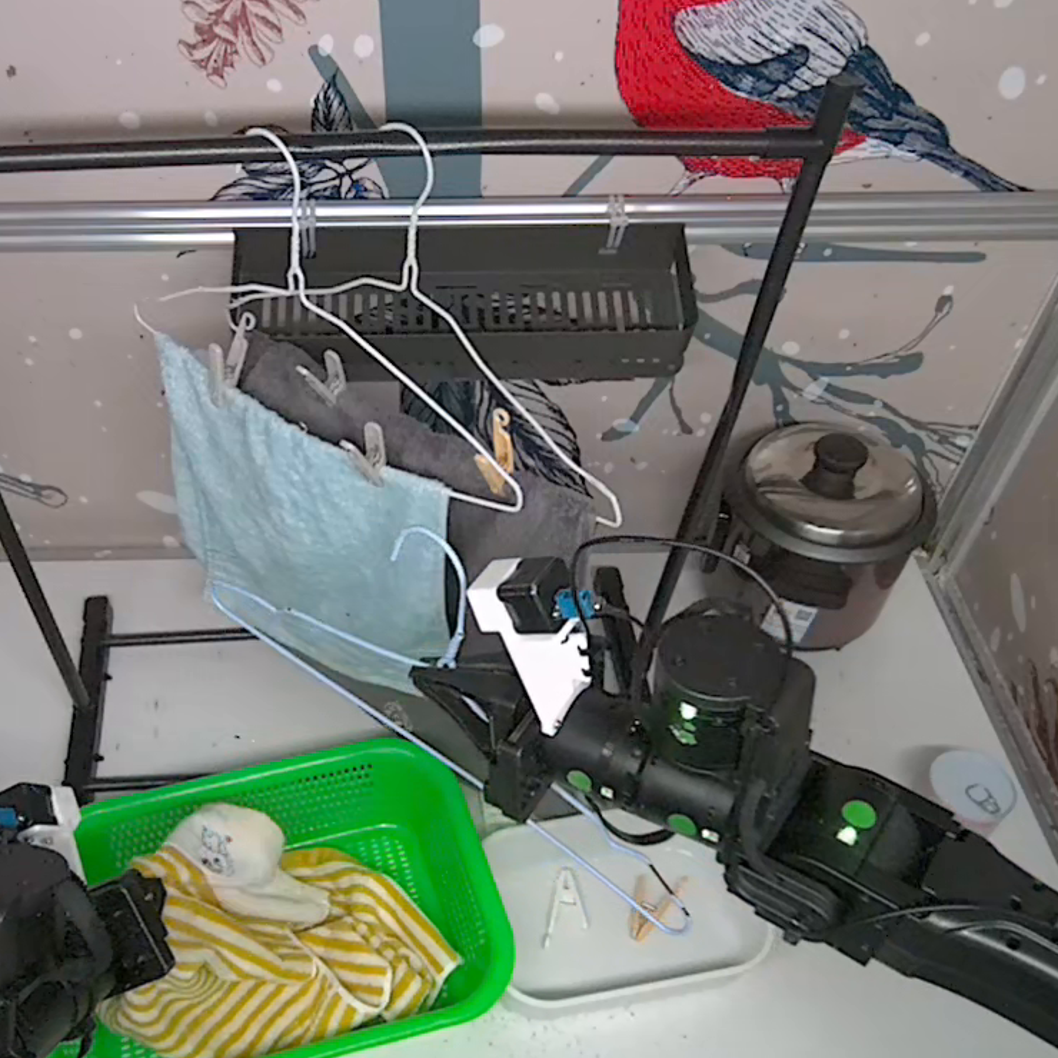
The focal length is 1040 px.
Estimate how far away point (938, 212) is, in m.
0.940
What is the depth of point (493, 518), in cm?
77.2
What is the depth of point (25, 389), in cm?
109.7
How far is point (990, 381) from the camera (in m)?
1.105
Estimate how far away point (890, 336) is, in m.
1.071
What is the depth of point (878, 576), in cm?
107.1
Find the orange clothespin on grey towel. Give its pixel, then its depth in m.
(499, 432), 0.744 m
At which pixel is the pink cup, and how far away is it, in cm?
(980, 789), 95.7 cm
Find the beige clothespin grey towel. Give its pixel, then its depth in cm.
(329, 389), 81.8 cm
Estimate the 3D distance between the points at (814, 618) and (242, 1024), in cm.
67.4
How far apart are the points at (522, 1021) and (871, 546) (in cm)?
55.9
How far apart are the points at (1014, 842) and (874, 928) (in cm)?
61.1
